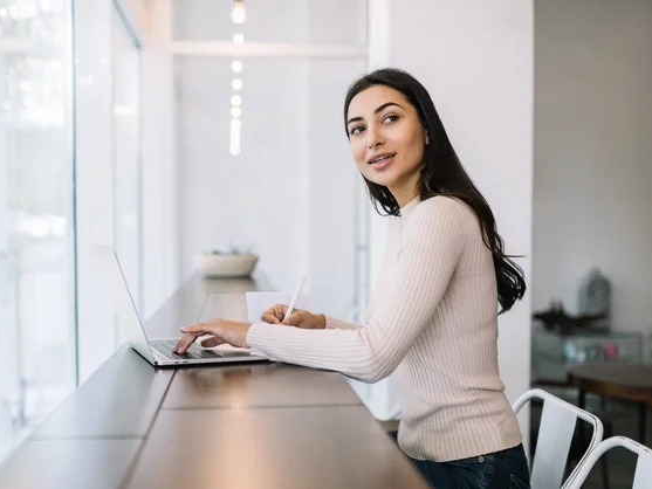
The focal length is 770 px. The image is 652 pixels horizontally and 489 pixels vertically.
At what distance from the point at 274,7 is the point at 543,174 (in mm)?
2394

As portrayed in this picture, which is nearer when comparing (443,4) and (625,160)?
(443,4)

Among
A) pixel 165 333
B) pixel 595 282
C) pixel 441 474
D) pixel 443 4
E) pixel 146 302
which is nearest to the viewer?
pixel 441 474

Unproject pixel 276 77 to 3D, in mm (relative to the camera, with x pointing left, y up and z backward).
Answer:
(311, 1056, -4887)

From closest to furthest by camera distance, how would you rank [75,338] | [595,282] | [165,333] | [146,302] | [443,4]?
[165,333] → [75,338] → [443,4] → [146,302] → [595,282]

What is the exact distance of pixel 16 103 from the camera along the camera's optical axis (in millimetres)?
2131

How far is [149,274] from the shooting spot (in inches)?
187

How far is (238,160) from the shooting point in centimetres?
488

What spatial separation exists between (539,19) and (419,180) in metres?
4.71

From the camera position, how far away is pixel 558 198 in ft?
19.2

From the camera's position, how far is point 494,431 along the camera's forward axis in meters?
1.34

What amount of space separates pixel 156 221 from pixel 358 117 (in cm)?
338

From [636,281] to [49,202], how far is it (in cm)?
472

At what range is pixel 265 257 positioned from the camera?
4.91 meters

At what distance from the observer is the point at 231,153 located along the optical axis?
16.0 ft

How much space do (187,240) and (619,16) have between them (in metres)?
3.69

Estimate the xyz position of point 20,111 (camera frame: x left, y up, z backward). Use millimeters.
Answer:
(861, 374, -2176)

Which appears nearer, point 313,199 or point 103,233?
point 103,233

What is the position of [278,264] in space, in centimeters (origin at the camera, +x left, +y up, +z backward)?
(30, -13, -490)

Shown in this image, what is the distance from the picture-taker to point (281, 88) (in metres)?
4.90

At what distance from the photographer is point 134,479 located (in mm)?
844

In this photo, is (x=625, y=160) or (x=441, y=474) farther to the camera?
(x=625, y=160)

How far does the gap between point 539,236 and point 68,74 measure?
157 inches
